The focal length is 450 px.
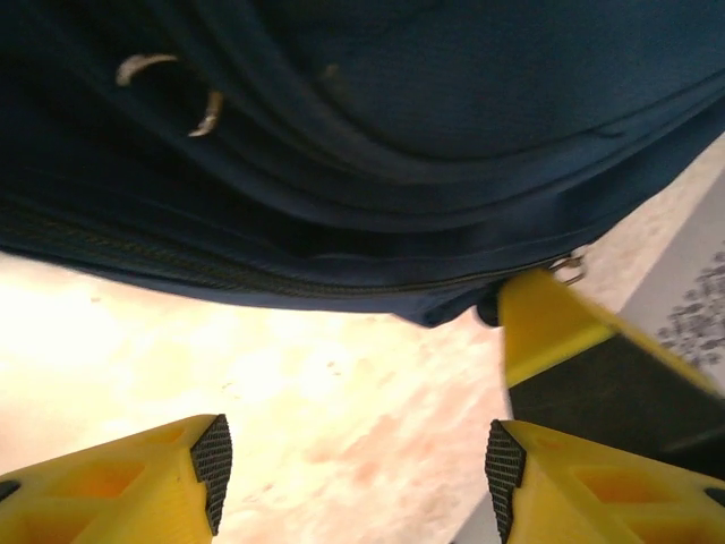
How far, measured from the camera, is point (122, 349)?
0.131m

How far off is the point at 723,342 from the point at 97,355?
661 millimetres

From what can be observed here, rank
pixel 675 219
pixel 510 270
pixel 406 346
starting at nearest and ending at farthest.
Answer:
pixel 510 270, pixel 406 346, pixel 675 219

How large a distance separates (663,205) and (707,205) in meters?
0.208

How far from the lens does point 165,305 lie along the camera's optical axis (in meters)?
0.133

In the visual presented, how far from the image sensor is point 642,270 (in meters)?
0.528

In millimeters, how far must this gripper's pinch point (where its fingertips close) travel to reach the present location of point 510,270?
79

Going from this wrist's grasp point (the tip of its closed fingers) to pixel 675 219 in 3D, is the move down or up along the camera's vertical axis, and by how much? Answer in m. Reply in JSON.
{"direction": "up", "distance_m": 0.099}

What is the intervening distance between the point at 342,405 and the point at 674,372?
152 millimetres

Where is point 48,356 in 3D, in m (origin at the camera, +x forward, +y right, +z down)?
(0.118, -0.082, 0.022)

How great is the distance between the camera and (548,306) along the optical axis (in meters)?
0.138

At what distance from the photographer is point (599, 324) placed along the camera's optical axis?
0.401ft

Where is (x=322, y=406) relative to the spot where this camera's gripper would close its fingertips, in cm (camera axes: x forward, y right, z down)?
(12.3, -1.7, 2.9)

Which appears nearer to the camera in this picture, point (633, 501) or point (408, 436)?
point (633, 501)

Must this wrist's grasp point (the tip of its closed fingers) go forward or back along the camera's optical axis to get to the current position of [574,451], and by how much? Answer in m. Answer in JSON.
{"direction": "back", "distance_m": 0.019}

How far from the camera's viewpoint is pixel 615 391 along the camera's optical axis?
4.62 inches

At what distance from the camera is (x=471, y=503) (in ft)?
1.753

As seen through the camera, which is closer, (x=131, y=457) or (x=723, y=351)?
(x=131, y=457)

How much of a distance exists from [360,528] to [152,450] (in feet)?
1.011

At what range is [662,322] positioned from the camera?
56.9 cm

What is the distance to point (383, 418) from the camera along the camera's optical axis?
267 millimetres

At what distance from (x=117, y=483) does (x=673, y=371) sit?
126mm

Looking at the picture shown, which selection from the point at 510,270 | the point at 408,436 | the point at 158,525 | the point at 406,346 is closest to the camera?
the point at 158,525

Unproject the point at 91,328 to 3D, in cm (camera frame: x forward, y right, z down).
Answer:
(12.2, -7.3, 1.4)

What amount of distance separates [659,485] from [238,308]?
0.405 feet

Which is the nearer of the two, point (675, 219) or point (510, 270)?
point (510, 270)

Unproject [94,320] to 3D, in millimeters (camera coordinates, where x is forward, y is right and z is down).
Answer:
(122, -72, 12)
